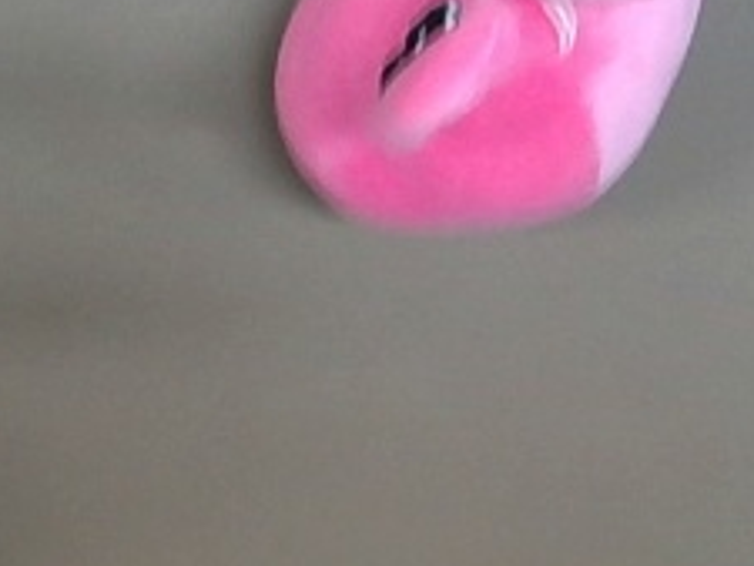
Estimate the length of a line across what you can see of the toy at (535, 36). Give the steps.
Real size ≈ 16.7 cm
Endpoints: (286, 36), (688, 36)
Size in pixels = 688 - 286 = 402 px
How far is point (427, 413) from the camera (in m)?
0.678
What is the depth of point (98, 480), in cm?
68.9
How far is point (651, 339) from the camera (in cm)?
66.6
